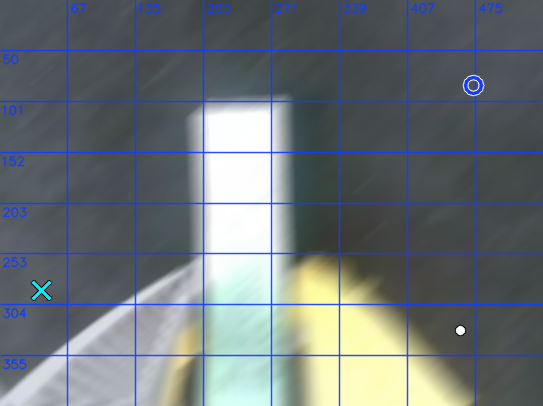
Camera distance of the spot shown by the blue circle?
Roughly 12.8 centimeters.

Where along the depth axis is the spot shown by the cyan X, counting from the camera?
Maybe 13.1 centimeters.

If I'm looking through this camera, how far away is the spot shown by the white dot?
Roughly 13.6 centimeters.

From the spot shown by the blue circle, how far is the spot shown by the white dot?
Straight line: 5.5 centimeters.

